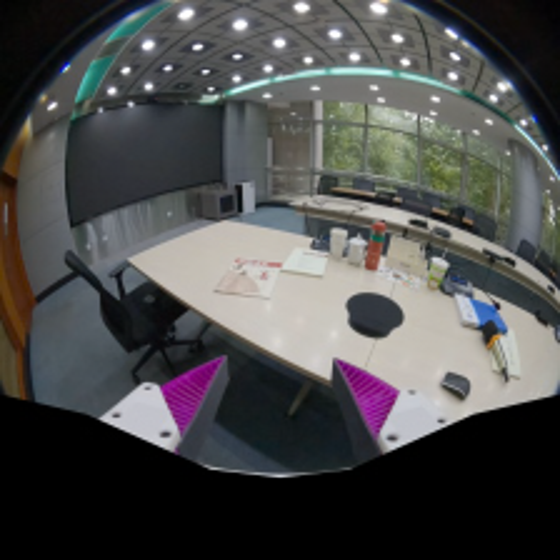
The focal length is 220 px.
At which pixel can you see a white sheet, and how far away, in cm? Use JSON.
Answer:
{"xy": [306, 261], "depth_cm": 101.2}

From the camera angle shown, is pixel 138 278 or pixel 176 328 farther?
pixel 138 278

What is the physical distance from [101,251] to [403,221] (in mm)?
4713

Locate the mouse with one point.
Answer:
[453, 386]

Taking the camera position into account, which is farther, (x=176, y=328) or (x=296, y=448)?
(x=176, y=328)

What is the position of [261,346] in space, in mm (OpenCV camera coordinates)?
(-52, 182, 577)

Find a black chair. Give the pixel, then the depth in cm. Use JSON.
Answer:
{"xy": [113, 301], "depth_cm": 90.6}

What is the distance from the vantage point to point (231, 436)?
92.5 centimetres

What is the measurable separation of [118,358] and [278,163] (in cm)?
585.6

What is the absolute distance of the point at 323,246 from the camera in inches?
45.13

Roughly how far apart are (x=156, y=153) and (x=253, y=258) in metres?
3.901

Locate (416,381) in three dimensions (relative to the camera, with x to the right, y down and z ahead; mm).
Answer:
(351, 264, 437)

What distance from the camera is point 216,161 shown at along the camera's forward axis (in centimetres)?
434.0

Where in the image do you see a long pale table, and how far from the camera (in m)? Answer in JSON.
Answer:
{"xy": [301, 301], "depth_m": 0.758}

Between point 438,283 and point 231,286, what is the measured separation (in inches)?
34.86

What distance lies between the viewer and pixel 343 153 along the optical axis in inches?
186.86

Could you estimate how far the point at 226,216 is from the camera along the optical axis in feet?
14.901

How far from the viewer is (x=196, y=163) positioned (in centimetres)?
399.1

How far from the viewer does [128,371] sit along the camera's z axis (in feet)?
4.069

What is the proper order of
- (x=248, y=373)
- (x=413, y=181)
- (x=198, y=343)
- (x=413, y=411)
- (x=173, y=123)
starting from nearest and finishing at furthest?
(x=413, y=411) < (x=248, y=373) < (x=198, y=343) < (x=173, y=123) < (x=413, y=181)

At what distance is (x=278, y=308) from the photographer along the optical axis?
2.367ft
